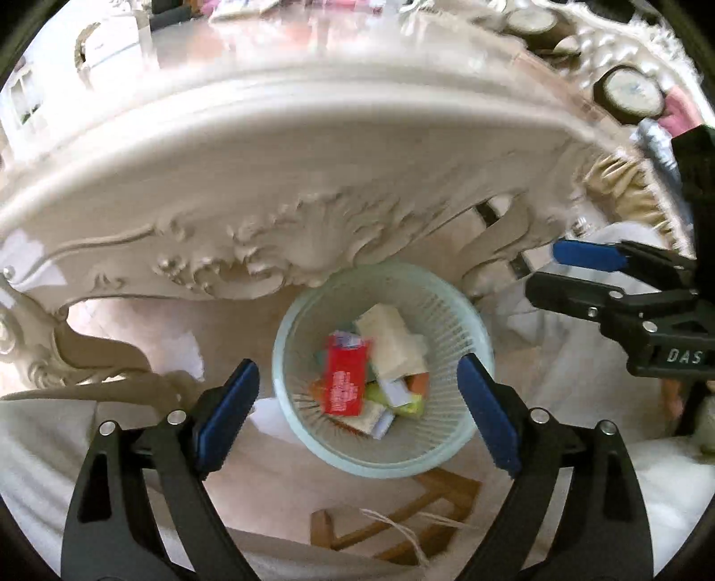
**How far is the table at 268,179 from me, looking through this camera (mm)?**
Its depth is about 125 millimetres.

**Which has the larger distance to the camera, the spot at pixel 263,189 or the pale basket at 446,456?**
I'd go with the pale basket at 446,456.

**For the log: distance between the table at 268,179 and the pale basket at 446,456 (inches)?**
It comes to 11.6 inches.

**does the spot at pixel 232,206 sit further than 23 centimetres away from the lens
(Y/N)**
N

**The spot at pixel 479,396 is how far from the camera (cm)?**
Its depth is about 8.7 centimetres.

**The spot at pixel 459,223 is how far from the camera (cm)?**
Somewhere near 68.7 centimetres.

